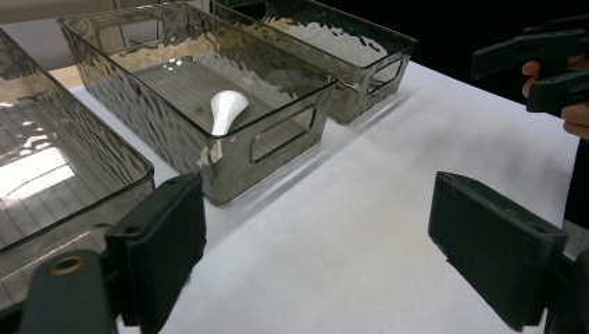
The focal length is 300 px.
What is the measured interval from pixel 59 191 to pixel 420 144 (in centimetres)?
37.2

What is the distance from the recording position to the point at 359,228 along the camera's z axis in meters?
0.263

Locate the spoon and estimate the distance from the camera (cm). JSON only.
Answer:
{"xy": [228, 109], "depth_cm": 33.2}

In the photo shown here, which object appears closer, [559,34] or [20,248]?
[20,248]

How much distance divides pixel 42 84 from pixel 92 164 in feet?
0.264

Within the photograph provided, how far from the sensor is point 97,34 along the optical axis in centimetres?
34.3

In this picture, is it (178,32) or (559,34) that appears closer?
(559,34)

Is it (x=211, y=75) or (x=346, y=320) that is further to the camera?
(x=211, y=75)

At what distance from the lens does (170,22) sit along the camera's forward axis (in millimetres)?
400

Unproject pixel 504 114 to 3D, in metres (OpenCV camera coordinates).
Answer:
(0.320, -0.080, 0.455)

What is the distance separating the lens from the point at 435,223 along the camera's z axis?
0.279 feet

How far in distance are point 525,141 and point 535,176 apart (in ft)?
0.252

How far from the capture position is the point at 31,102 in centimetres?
31.9

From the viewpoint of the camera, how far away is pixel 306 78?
322mm

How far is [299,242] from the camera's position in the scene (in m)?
0.244

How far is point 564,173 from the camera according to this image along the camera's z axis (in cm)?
36.4

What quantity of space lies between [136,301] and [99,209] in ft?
0.379

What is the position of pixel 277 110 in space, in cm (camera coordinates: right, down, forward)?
(-1.4, -4.5, 24.1)
